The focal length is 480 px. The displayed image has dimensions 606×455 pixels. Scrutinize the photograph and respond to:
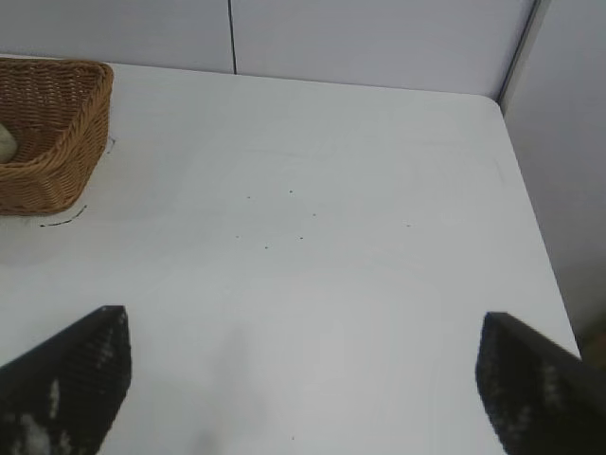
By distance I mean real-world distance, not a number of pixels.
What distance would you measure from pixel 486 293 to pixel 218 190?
0.971 ft

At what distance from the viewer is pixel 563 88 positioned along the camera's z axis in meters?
0.647

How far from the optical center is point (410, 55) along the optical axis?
0.685 meters

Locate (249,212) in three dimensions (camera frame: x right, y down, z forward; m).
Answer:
(-0.060, -0.004, 0.515)

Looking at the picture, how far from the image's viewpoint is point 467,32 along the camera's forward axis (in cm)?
65.3

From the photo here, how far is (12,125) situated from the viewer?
585 mm

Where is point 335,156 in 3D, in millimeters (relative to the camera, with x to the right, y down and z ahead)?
(36, -73, 591)

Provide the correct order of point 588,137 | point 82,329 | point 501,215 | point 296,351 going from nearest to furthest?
1. point 82,329
2. point 296,351
3. point 501,215
4. point 588,137

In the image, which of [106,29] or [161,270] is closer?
[161,270]

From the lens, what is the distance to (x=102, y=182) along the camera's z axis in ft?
1.789

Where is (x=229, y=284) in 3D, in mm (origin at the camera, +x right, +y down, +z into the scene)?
(-70, 62, 446)

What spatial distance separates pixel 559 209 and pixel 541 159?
0.108 metres

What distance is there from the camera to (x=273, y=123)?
641 millimetres

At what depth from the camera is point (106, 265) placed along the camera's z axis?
1.504 feet

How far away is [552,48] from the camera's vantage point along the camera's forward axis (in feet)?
2.023

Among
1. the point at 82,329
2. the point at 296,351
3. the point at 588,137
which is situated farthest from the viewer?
the point at 588,137

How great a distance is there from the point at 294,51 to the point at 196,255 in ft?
1.220

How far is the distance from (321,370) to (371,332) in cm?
5.6

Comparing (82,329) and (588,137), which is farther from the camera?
(588,137)

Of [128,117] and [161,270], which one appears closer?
[161,270]

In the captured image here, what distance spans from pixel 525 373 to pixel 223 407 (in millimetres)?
303

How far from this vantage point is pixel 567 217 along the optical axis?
31.04 inches

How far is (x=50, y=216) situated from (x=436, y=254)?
39.3cm
